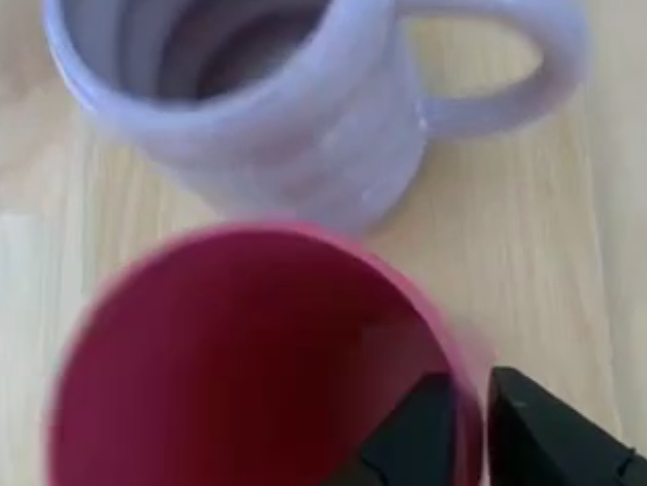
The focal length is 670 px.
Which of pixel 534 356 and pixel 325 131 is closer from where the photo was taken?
pixel 325 131

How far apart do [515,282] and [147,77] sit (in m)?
0.162

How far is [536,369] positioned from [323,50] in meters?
0.168

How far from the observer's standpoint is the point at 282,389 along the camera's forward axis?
152 millimetres

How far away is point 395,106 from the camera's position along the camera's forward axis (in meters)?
0.201

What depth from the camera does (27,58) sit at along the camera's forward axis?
0.361 metres

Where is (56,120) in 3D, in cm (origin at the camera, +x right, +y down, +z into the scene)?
(-12.8, -5.9, 34.8)

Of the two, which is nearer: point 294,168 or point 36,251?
point 294,168

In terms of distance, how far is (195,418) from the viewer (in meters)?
0.130

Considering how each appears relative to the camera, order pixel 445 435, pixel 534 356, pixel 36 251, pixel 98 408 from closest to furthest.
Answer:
pixel 445 435, pixel 98 408, pixel 534 356, pixel 36 251

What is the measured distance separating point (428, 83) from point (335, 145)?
4.84 inches

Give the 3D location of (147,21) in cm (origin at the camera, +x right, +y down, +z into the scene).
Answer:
(-4.9, -6.2, 20.1)

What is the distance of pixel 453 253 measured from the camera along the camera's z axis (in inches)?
11.12

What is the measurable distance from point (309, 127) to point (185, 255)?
0.073m

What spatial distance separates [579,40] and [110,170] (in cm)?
23.0

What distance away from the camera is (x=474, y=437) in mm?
93

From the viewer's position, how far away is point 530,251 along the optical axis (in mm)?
276

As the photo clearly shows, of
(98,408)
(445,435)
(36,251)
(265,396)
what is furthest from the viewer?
(36,251)

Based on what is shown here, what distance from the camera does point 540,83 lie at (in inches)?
7.81

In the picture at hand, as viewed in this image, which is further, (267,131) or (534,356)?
(534,356)

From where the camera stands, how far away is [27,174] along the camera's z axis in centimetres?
34.4

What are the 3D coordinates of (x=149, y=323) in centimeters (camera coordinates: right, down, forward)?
(-2.9, 1.4, 11.7)

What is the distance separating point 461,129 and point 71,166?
0.657ft
